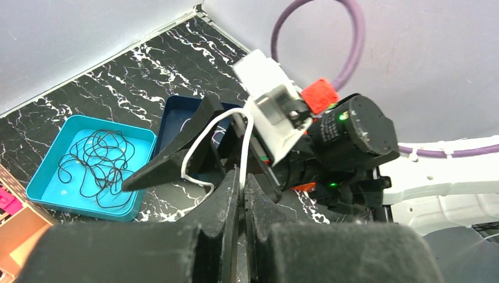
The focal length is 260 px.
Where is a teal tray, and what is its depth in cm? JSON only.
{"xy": [41, 177], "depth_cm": 46.9}
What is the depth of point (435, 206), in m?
0.380
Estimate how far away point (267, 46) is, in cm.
78.4
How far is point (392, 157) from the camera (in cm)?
23.1
